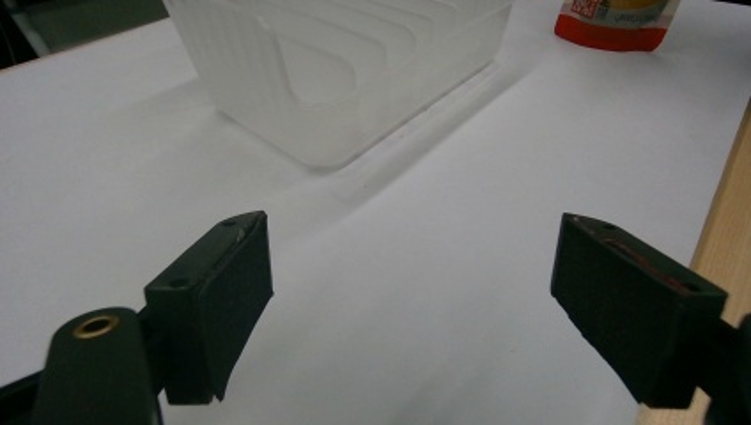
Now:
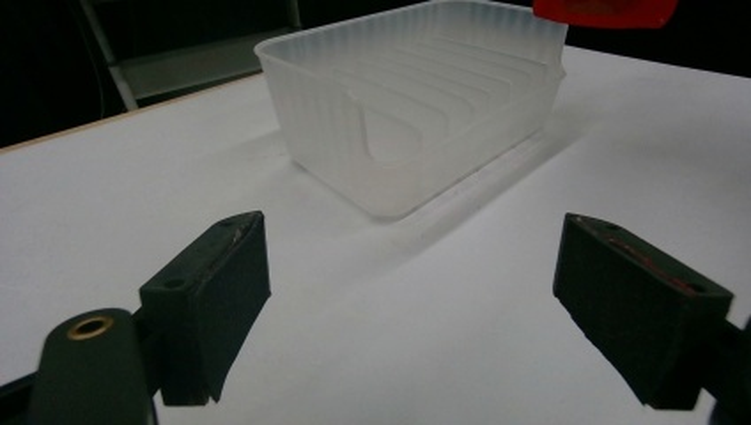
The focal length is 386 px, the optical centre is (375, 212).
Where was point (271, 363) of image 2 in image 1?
hidden
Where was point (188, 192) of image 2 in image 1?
[96, 153]
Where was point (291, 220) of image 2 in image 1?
[217, 178]
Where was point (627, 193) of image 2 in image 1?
[581, 126]
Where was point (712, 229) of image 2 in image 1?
[664, 158]
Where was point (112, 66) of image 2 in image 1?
[16, 13]
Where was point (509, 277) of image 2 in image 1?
[458, 223]
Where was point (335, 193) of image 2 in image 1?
[268, 145]
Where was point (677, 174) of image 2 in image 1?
[631, 102]
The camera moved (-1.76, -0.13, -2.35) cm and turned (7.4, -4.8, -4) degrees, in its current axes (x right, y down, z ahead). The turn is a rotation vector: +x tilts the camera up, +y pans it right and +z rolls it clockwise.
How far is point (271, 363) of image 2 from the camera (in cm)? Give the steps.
In image 1: hidden, so can't triangulate
Estimated depth ≈ 18.7 cm
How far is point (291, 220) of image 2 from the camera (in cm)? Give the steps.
In image 1: (217, 178)
Lens distortion: small
Corrected for the turn = (217, 178) rotated by (-7.4, 4.8, 4) degrees = (255, 219)
Parallax in x = 255 - 291 = -36 px
Pixels from centre = 255 - 375 = -120 px
Depth = (focal length × move right - pixels from centre × move ahead) / parallax = (386 × (-1.76) - (-120) × (-2.35)) / (-36) = (-679.36 - 282) / (-36) = -961.36 / (-36) = 26.7 cm
